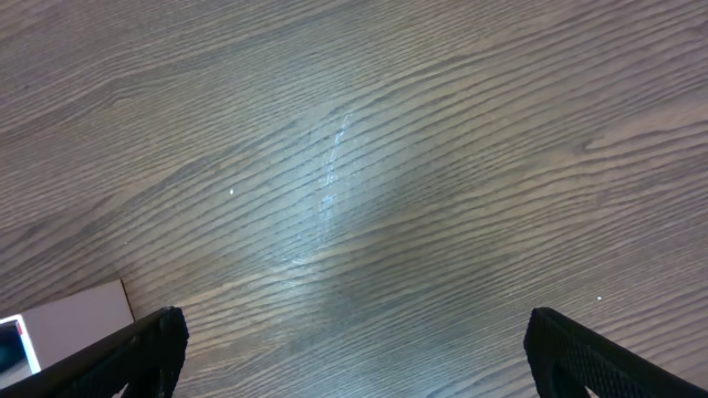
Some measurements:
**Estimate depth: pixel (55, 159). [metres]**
roughly 0.341 m

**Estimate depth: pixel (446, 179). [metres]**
roughly 0.333 m

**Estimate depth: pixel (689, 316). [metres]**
roughly 0.327 m

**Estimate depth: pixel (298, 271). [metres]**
roughly 0.335 m

